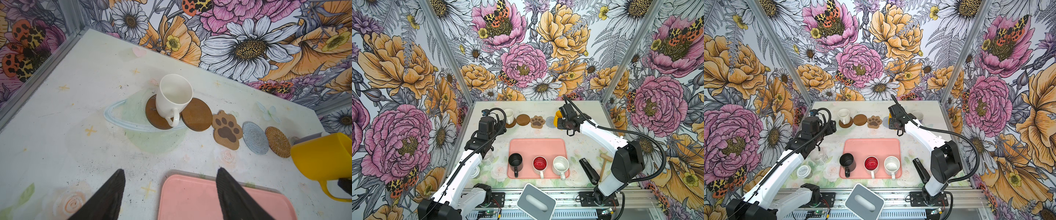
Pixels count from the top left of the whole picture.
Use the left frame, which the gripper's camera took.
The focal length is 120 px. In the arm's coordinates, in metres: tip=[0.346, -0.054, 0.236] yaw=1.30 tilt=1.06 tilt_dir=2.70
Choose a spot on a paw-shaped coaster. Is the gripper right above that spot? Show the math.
Paw-shaped coaster: at (226, 129)
Going straight down, the gripper lands at: (141, 186)
Offset right in the picture ≈ 0.258 m
Offset up in the picture ≈ 0.151 m
Picture right, in the arm's axes = (cos(yaw), sin(yaw)) = (cos(1.30), sin(1.30)) = (0.267, 0.964)
Picture up, in the arm's axes = (-sin(yaw), cos(yaw)) = (-0.964, 0.267)
Move = offset right * picture right + offset up * picture up = 0.258 * (0.267, 0.964) + 0.151 * (-0.964, 0.267) = (-0.077, 0.289) m
Target = tip + move = (0.346, -0.054) + (-0.077, 0.289) = (0.269, 0.235) m
Length of the move = sqrt((-0.077)^2 + 0.289^2) = 0.299 m
Lined up (within 0.02 m)? 0.299 >= 0.02, so no
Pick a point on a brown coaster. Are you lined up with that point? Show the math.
Brown coaster: at (152, 114)
Going straight down, the gripper lands at: (141, 186)
Offset right in the picture ≈ 0.008 m
Offset up in the picture ≈ 0.164 m
Picture right, in the arm's axes = (cos(yaw), sin(yaw)) = (cos(1.30), sin(1.30)) = (0.267, 0.964)
Picture up, in the arm's axes = (-sin(yaw), cos(yaw)) = (-0.964, 0.267)
Move = offset right * picture right + offset up * picture up = 0.008 * (0.267, 0.964) + 0.164 * (-0.964, 0.267) = (-0.156, 0.052) m
Target = tip + move = (0.346, -0.054) + (-0.156, 0.052) = (0.190, -0.002) m
Length of the move = sqrt((-0.156)^2 + 0.052^2) = 0.164 m
Lined up (within 0.02 m)? 0.164 >= 0.02, so no
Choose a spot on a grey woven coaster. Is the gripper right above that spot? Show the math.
Grey woven coaster: at (254, 136)
Going straight down, the gripper lands at: (141, 186)
Offset right in the picture ≈ 0.369 m
Offset up in the picture ≈ 0.136 m
Picture right, in the arm's axes = (cos(yaw), sin(yaw)) = (cos(1.30), sin(1.30)) = (0.267, 0.964)
Picture up, in the arm's axes = (-sin(yaw), cos(yaw)) = (-0.964, 0.267)
Move = offset right * picture right + offset up * picture up = 0.369 * (0.267, 0.964) + 0.136 * (-0.964, 0.267) = (-0.033, 0.392) m
Target = tip + move = (0.346, -0.054) + (-0.033, 0.392) = (0.313, 0.338) m
Length of the move = sqrt((-0.033)^2 + 0.392^2) = 0.393 m
Lined up (within 0.02 m)? 0.393 >= 0.02, so no
